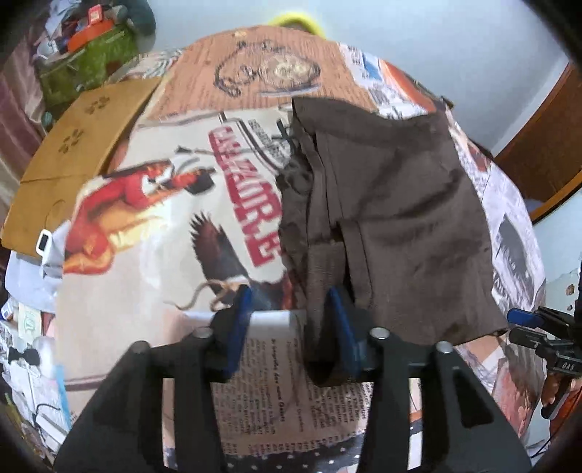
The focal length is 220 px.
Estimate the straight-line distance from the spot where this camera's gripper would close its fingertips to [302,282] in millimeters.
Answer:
30

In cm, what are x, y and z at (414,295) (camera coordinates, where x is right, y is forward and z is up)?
(9.2, 14.4, -4.5)

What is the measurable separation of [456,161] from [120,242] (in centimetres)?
40.5

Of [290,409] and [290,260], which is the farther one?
[290,260]

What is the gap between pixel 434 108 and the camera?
44.6 cm

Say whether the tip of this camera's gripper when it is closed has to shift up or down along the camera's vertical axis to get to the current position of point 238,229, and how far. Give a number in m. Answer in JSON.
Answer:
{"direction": "up", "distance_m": 0.040}

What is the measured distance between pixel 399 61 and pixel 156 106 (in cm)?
142.8

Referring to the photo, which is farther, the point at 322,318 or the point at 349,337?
the point at 322,318

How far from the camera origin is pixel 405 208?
0.179 metres

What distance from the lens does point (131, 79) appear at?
0.401 meters

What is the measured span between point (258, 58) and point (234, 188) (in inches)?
14.82

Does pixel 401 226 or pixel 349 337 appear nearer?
pixel 349 337

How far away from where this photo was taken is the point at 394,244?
15.8cm

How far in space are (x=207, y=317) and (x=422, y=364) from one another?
0.140m

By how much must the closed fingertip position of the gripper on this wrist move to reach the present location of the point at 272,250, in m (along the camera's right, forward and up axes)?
(-0.014, 0.039, 0.023)

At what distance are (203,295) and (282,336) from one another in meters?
0.065

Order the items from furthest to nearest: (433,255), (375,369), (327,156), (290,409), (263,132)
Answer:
(263,132)
(327,156)
(433,255)
(290,409)
(375,369)

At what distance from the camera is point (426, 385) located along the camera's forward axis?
56 mm

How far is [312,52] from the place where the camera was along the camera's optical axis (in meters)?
0.405

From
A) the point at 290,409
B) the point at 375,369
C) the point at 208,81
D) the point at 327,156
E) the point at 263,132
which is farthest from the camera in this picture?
the point at 208,81

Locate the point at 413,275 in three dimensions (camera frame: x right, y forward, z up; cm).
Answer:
(9.3, 15.2, -3.1)

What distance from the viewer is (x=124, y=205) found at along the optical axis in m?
0.166

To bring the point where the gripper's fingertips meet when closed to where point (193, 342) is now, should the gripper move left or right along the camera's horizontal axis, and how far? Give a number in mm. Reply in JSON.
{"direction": "left", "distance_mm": 35}

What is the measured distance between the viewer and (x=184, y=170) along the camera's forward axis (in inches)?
8.59

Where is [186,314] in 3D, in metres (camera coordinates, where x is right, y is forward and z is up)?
(-0.079, 0.147, -0.059)

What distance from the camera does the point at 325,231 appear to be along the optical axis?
0.161m

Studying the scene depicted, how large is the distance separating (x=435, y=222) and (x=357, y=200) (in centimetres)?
8.2
